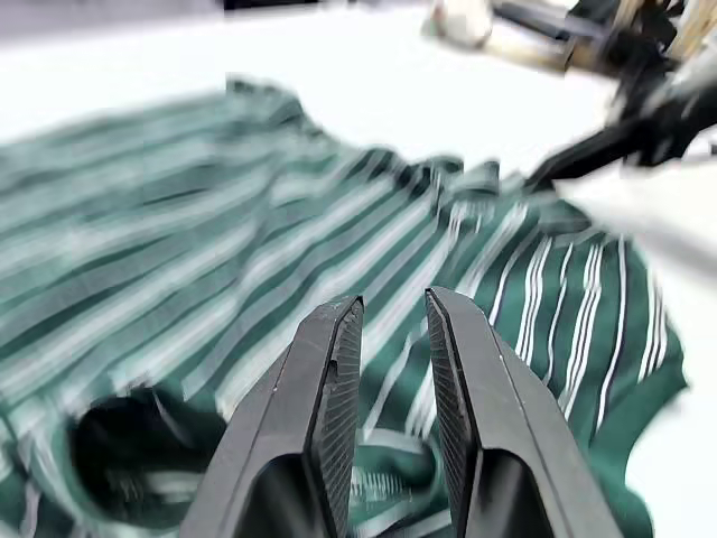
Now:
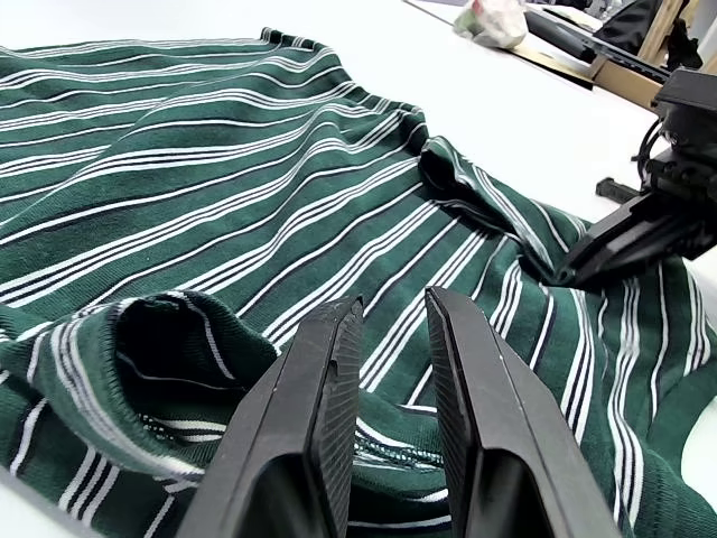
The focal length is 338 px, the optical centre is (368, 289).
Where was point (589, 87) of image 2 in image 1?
[564, 71]
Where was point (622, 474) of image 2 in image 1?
hidden
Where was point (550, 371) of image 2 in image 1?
hidden
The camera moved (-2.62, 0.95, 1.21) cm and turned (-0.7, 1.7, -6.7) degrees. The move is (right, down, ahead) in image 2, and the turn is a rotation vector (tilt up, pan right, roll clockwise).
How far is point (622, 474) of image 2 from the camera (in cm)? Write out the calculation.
Match in image 1: hidden, so can't triangulate
Estimated depth ~ 12.4 cm
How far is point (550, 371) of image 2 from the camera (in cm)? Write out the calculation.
Match in image 1: hidden, so can't triangulate
Estimated depth ~ 15.6 cm
